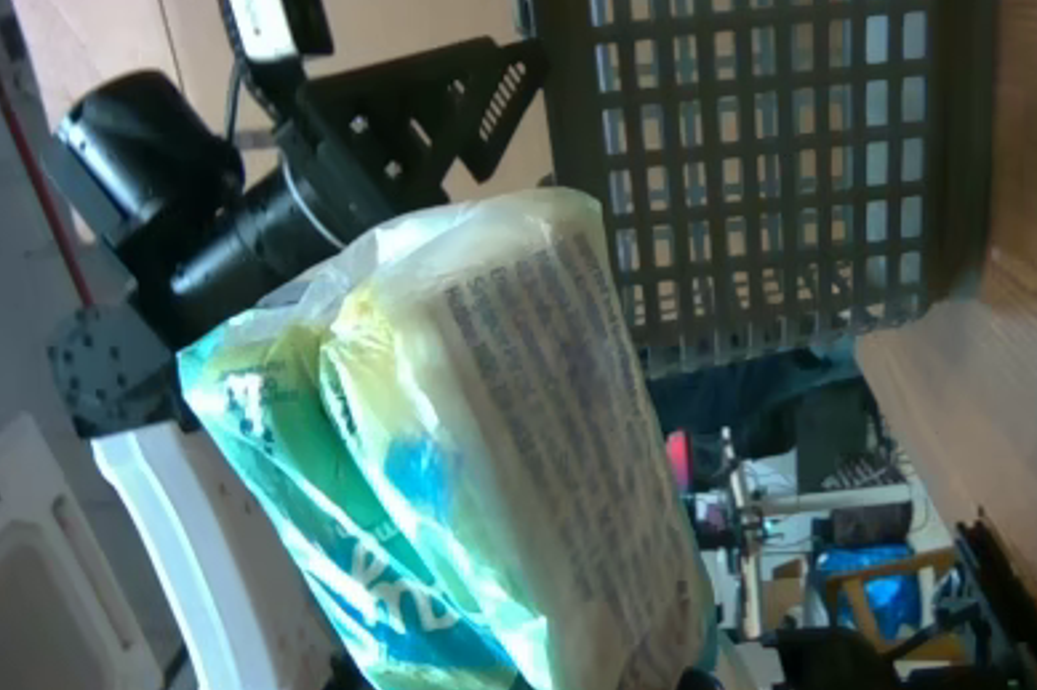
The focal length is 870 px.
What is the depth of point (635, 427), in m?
0.088
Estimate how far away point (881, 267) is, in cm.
56.9
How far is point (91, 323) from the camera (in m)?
0.411
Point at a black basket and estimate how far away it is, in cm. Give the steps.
Pixel: (771, 43)
Opposite edges: (555, 147), (987, 147)
Size in the image = 987 - 555 = 432 px
Physical size: about 27.1 cm
Depth = focal length * physical size / size in the image = 870 * 27.1 / 432 = 54.6 cm
